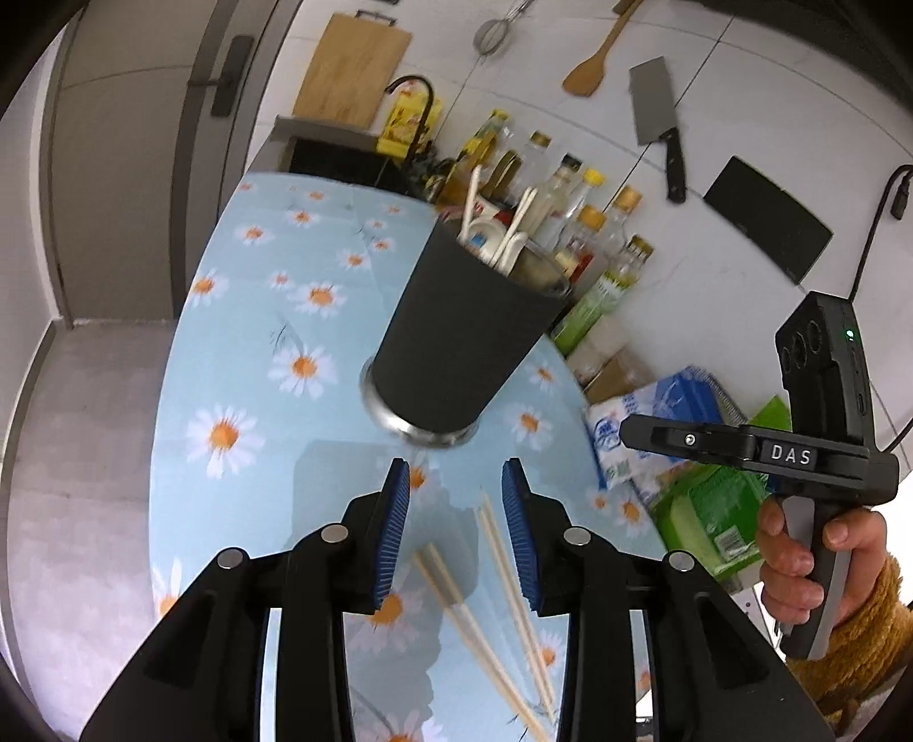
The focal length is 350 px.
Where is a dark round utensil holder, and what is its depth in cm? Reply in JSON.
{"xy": [464, 326], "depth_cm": 21.7}
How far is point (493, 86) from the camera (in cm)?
72.1
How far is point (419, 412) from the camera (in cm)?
27.6
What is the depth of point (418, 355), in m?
0.244
